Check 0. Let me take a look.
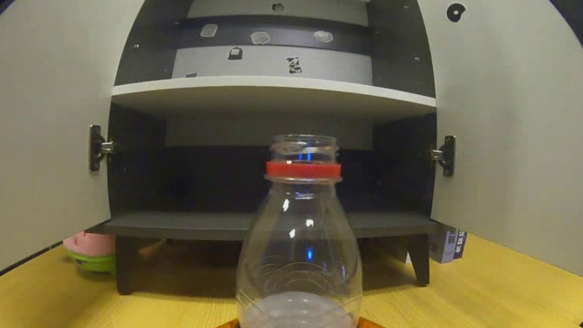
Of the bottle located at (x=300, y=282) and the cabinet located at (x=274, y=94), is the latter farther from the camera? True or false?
true
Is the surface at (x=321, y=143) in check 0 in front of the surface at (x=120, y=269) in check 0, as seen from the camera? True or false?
true
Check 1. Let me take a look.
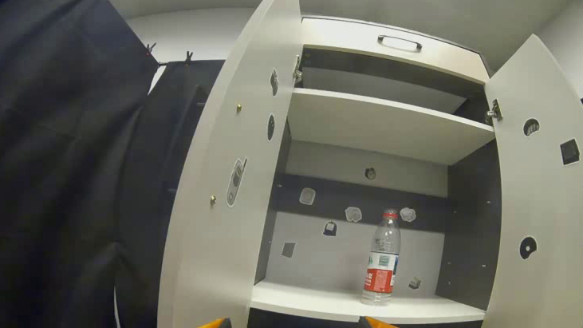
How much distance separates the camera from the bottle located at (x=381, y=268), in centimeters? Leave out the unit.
42.9
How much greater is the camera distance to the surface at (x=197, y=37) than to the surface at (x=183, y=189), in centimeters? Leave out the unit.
190.0
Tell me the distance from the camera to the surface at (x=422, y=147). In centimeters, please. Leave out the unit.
60.1
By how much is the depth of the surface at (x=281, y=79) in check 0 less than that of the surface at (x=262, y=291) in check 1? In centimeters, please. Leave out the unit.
13.7
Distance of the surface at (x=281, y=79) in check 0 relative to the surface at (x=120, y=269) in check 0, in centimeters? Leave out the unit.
35.4
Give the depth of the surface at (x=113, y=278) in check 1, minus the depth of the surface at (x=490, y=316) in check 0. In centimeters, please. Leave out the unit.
41.1
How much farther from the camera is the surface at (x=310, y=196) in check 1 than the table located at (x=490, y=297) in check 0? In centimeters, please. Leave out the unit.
41.6
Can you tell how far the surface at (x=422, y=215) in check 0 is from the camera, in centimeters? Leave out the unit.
33.5
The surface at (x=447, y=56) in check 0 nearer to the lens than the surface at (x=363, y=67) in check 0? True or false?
true
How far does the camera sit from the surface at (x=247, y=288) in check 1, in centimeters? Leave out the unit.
32.5
